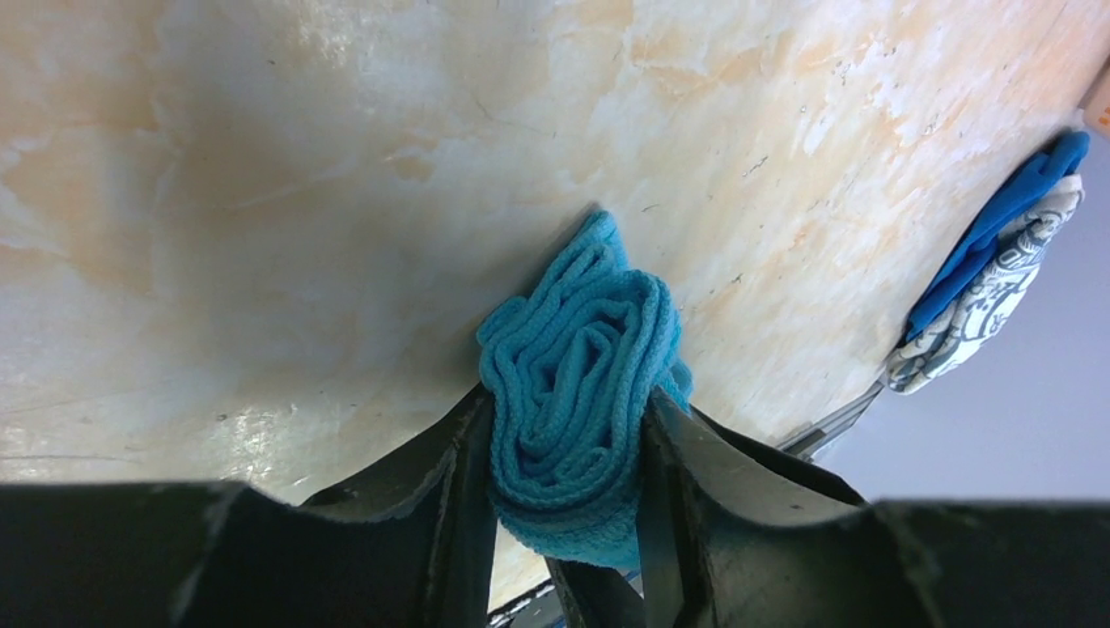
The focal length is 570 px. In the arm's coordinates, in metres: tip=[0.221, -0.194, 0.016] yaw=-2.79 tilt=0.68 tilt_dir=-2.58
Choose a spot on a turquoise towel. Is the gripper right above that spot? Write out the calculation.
Turquoise towel: pixel (577, 380)
Spot straight below the gripper: (536, 360)
Offset right in the image ≈ -0.005 m (measured in the arm's xy plane; from this camera angle, the point appears right of the landing spot)
Offset up in the image ≈ 0.017 m (measured in the arm's xy plane; from this camera angle, the point appears below the landing spot)
Image right, in the arm's axes = (cos(yaw), sin(yaw)) = (cos(-2.79), sin(-2.79)) = (-0.939, -0.344)
Image up, in the arm's axes = (-sin(yaw), cos(yaw)) = (0.344, -0.939)
Move = offset right × image right + offset up × image up = -0.005 × (-0.939, -0.344) + 0.017 × (0.344, -0.939) = (0.011, -0.014) m
Goal = tip + move = (0.221, -0.194) + (0.011, -0.014) = (0.232, -0.208) m
Length of the move = √(0.011² + (-0.014)²) = 0.018 m
Lined up (within 0.02 m)? 0.018 < 0.02, so yes
